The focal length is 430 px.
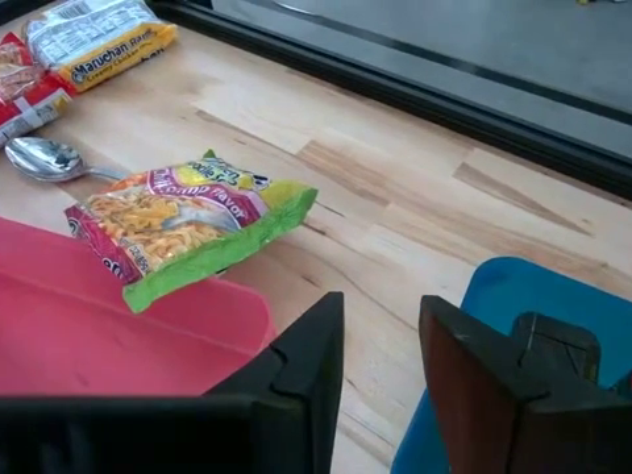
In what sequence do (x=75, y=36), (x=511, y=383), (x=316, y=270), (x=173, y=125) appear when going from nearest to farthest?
(x=511, y=383), (x=316, y=270), (x=173, y=125), (x=75, y=36)

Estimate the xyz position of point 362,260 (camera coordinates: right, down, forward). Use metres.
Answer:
(0.032, 0.015, 0.287)

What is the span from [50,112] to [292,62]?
220 mm

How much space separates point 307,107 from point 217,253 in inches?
8.59

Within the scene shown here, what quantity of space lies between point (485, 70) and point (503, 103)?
0.729ft

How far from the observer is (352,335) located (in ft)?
0.841

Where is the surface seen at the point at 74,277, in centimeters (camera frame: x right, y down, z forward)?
(-15.0, 2.5, 27.6)

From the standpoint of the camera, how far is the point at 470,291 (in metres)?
0.198

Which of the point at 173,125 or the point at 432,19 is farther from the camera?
the point at 432,19

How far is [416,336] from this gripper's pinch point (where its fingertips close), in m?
0.155

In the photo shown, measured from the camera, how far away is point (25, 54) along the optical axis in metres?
0.418

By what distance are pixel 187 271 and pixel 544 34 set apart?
2.355 metres

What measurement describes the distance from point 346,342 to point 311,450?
193mm

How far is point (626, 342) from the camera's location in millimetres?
181

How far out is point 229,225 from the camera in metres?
0.224

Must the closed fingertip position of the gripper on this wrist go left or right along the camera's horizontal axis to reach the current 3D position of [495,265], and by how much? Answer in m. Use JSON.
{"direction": "right", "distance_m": 0.068}

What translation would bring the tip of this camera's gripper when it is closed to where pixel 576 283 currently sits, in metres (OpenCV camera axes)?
(0.101, 0.002, 0.079)

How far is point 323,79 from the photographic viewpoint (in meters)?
0.410

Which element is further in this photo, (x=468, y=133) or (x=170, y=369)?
(x=468, y=133)

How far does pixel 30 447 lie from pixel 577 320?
21.2 centimetres

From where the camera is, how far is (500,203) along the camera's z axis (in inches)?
12.00

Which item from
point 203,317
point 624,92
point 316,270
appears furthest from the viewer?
point 624,92

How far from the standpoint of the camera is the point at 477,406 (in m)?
0.069

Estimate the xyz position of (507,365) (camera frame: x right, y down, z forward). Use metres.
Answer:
(0.030, 0.020, 0.066)

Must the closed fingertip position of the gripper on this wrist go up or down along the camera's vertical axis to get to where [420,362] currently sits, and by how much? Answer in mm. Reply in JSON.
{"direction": "down", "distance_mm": 53}

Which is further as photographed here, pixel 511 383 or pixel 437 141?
pixel 437 141

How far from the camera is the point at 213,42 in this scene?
1.535ft
